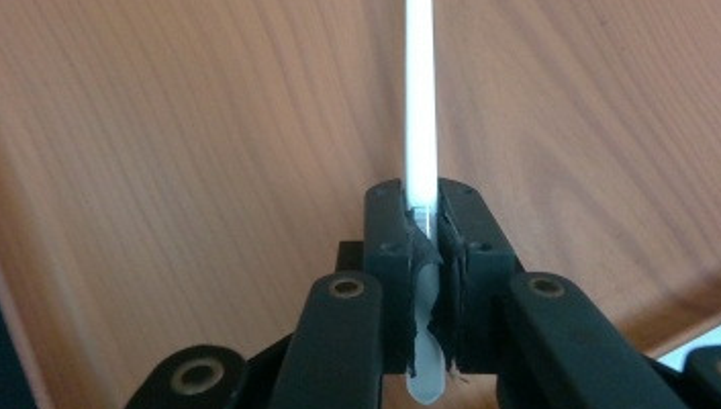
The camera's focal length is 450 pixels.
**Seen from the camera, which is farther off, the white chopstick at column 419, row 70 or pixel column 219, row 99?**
Pixel column 219, row 99 is more distant.

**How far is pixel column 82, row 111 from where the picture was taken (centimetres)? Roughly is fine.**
Approximately 13 cm.

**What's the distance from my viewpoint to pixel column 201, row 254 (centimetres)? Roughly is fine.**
13 cm from the camera.

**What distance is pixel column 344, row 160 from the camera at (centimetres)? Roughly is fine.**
Roughly 13 cm.

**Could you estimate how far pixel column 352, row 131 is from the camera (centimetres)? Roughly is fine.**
13 cm.

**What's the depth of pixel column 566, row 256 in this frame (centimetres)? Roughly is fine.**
Approximately 12 cm.

